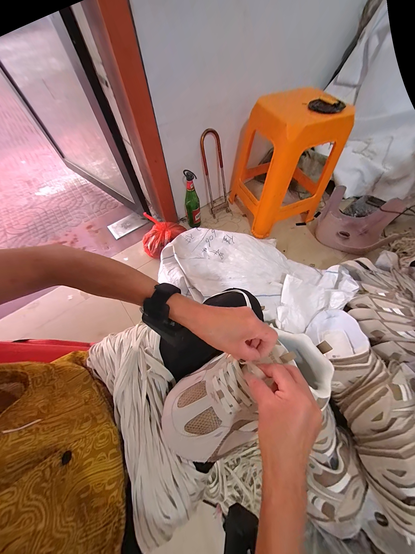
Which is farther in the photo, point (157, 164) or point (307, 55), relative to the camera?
point (307, 55)

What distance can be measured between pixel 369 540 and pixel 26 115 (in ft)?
7.86

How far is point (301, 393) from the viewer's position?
19.1cm

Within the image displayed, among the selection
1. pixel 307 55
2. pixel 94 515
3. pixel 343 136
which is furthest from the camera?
pixel 307 55

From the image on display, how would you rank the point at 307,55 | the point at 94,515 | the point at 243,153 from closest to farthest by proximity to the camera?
the point at 94,515, the point at 243,153, the point at 307,55

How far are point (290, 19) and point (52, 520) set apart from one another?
1.71 meters

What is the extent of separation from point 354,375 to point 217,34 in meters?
1.12

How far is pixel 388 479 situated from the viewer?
0.36 metres

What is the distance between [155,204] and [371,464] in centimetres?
136.6

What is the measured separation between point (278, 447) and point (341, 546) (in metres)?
0.56

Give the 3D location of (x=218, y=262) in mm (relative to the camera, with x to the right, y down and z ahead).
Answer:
(44, -60, 740)

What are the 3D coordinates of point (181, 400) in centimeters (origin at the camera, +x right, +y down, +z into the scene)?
(-4.0, 19.0, 27.2)

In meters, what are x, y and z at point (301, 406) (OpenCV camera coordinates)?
(0.098, 0.135, 0.185)

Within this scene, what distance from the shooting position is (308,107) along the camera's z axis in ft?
2.09

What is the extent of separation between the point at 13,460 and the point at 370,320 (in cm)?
87.7

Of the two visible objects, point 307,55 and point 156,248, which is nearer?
point 156,248

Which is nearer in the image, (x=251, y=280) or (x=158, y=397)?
(x=158, y=397)

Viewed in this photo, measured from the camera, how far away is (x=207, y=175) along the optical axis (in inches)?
37.93

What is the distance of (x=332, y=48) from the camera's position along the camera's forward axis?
3.394 feet

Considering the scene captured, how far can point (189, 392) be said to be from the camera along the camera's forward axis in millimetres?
283

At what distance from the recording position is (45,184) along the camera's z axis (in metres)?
1.08

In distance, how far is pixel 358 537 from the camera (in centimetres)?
41.5

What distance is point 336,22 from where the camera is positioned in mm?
944
